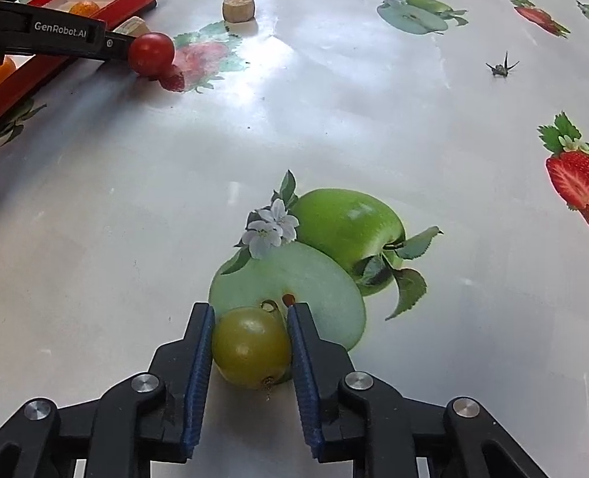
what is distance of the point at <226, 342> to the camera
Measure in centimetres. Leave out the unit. 10.6
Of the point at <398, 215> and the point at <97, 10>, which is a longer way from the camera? point at <97, 10>
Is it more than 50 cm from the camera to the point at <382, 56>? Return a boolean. false
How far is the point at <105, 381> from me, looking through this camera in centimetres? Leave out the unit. 11.9
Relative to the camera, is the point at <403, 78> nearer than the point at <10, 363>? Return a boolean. false
